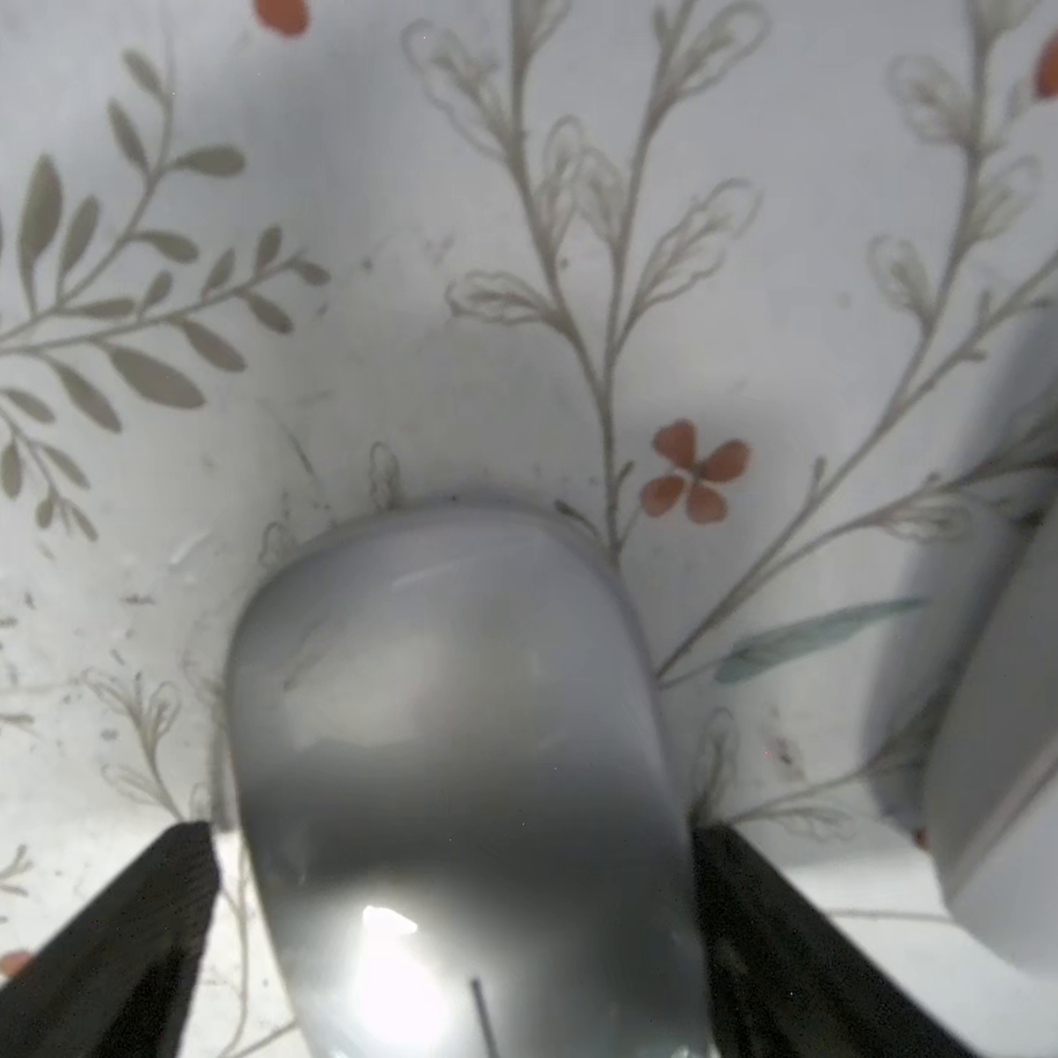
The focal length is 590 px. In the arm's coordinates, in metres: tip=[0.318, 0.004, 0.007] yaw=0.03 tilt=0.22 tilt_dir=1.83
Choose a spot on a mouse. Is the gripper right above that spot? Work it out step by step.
Mouse: at (465, 831)
Going straight down, the gripper lands at: (459, 857)
Gap right in the image ≈ 0.002 m
Gap up in the image ≈ 0.018 m
Image right, in the arm's axes = (cos(yaw), sin(yaw)) = (cos(0.03), sin(0.03)) = (1.000, 0.030)
Image up, in the arm's axes = (-sin(yaw), cos(yaw)) = (-0.030, 1.000)
Move = gap right × image right + gap up × image up = 0.002 × (1.000, 0.030) + 0.018 × (-0.030, 1.000) = (0.001, 0.018) m
New position = tip + move = (0.318, 0.004) + (0.001, 0.018) = (0.319, 0.022) m
Length of the move = √(0.001² + 0.018²) = 0.018 m
Lined up (within 0.02 m)? 0.018 < 0.02, so yes
